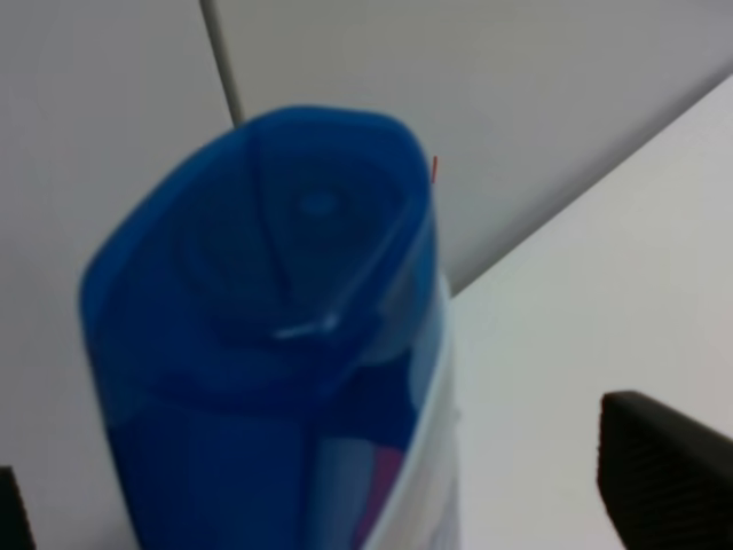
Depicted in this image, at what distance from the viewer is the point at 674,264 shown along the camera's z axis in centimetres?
29.5

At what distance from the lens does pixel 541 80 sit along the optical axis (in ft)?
0.953

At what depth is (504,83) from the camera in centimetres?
27.6

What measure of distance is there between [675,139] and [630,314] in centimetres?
13.3

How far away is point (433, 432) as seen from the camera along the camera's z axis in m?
0.246

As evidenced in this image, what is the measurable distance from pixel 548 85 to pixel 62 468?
237 mm

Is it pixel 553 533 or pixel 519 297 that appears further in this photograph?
pixel 519 297

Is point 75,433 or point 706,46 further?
point 706,46

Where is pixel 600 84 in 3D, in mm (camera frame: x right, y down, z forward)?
(107, -85, 320)

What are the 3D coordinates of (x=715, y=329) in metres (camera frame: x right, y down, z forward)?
(0.132, 0.022, 0.266)

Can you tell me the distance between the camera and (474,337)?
27.8 centimetres

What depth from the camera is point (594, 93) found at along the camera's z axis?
32.1 cm

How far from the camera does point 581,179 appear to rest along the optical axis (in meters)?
0.346

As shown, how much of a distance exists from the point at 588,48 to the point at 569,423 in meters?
0.161

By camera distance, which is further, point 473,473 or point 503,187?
point 503,187

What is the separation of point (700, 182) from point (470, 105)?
13.7cm

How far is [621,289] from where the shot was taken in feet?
0.947

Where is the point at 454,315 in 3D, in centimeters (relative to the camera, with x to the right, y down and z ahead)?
(3.6, 1.9, 28.7)

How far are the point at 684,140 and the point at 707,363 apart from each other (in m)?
0.153

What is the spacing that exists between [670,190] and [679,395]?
12.4 centimetres

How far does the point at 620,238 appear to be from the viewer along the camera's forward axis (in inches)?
12.27
